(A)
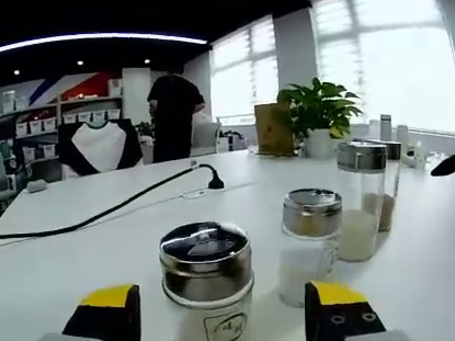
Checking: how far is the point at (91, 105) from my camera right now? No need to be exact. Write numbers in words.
four hundred eight centimetres
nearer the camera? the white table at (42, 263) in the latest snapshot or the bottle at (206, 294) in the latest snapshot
the bottle
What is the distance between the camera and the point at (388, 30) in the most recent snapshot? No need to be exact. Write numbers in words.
one hundred sixty-six centimetres
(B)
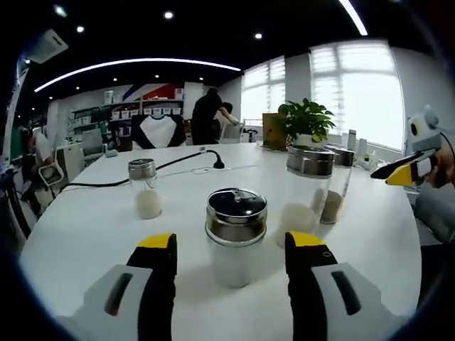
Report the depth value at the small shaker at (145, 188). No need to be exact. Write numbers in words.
nineteen centimetres
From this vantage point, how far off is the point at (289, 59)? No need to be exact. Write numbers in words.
two hundred thirty-six centimetres
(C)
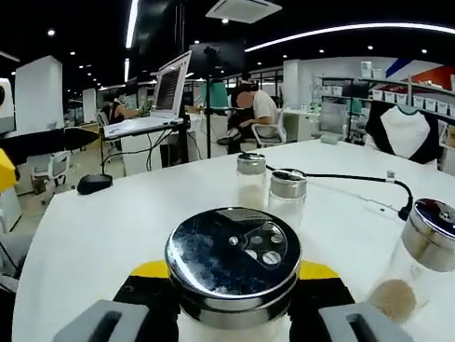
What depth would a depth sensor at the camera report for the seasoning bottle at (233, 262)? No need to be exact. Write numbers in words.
seven centimetres
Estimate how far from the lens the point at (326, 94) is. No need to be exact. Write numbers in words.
four hundred sixty-eight centimetres
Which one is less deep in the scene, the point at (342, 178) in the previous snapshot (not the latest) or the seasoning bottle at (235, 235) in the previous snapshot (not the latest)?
the seasoning bottle at (235, 235) in the previous snapshot (not the latest)
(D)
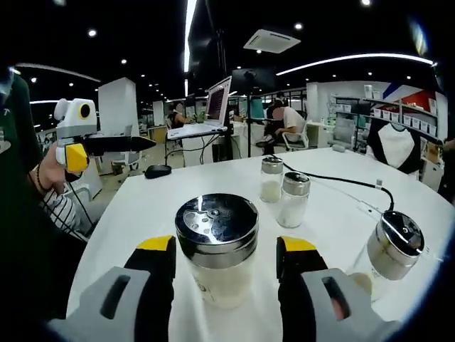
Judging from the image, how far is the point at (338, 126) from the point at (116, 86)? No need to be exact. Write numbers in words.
five hundred twenty-two centimetres
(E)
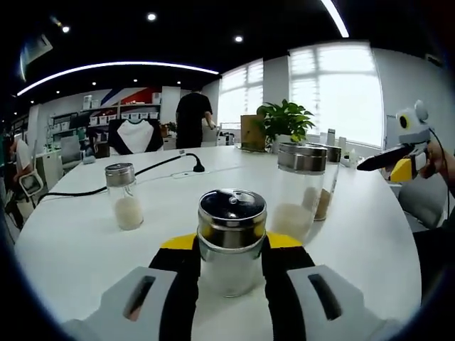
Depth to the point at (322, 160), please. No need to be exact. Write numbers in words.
twelve centimetres
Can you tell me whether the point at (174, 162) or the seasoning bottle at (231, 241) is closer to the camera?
the seasoning bottle at (231, 241)
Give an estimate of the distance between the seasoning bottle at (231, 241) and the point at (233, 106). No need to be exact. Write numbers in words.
three hundred ninety-two centimetres
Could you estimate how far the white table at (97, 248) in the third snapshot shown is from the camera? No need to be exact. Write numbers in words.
twenty-one centimetres
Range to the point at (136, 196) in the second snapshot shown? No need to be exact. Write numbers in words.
nineteen centimetres
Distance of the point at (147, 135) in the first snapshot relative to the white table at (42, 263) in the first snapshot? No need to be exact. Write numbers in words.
three hundred five centimetres
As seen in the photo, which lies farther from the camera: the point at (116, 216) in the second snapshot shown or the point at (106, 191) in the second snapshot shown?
the point at (106, 191) in the second snapshot shown
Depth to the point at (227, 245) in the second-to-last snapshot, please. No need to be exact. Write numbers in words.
seven centimetres
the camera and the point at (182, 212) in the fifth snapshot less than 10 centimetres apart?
nope
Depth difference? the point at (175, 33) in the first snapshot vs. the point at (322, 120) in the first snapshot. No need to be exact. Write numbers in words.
two hundred seventy-one centimetres
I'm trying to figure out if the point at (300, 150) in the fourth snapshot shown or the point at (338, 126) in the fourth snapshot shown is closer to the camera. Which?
the point at (300, 150) in the fourth snapshot shown
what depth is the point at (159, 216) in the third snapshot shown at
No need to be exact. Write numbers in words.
thirty centimetres
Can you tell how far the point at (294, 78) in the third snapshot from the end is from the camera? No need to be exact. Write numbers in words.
five hundred twenty-six centimetres
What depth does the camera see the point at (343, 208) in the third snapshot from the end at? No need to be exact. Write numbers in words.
thirty centimetres
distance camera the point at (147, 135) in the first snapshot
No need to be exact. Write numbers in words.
three hundred five centimetres
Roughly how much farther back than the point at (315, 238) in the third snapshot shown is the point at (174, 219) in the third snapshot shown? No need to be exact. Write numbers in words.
six centimetres
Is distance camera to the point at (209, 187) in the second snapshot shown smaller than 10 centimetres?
nope
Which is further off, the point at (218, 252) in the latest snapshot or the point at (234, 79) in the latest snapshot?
the point at (234, 79) in the latest snapshot
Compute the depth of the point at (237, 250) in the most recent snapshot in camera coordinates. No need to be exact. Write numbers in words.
eight centimetres
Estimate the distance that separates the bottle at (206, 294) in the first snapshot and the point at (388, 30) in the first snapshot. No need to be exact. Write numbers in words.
two hundred eighty-two centimetres
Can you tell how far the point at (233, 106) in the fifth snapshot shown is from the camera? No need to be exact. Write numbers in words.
three hundred sixty-two centimetres
